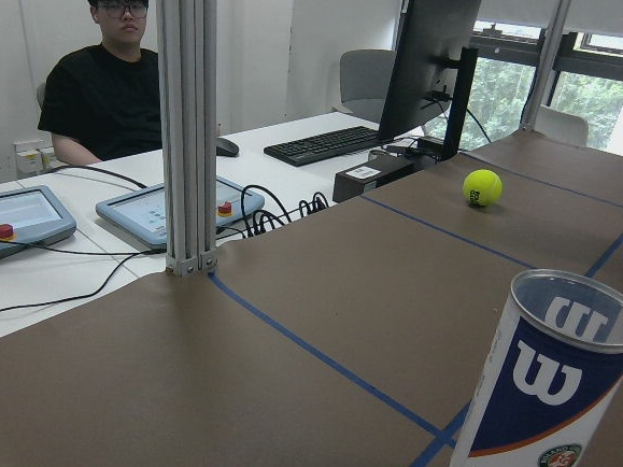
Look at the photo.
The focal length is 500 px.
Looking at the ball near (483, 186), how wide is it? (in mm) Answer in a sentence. For the ball near (483, 186), the width is 68 millimeters.
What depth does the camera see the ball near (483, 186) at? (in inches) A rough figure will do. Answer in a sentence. The ball near (483, 186) has a depth from the camera of 36 inches.
